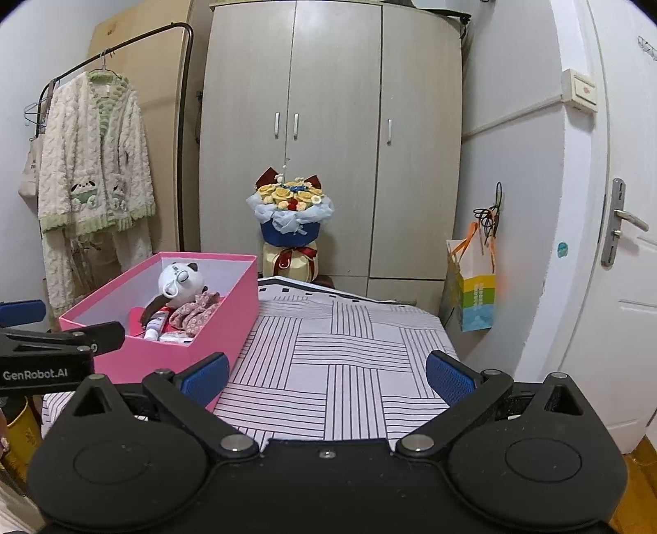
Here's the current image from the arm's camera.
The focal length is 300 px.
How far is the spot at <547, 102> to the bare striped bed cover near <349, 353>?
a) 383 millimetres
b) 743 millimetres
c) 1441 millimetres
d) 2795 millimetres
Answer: b
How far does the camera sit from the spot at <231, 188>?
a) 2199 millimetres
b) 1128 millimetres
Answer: b
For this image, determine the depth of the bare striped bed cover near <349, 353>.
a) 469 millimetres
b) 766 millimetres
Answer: a
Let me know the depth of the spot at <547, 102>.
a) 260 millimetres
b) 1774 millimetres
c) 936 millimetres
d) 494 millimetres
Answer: d
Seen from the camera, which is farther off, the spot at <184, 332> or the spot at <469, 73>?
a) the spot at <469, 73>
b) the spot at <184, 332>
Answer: a
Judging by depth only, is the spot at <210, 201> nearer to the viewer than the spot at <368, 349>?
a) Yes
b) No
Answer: b
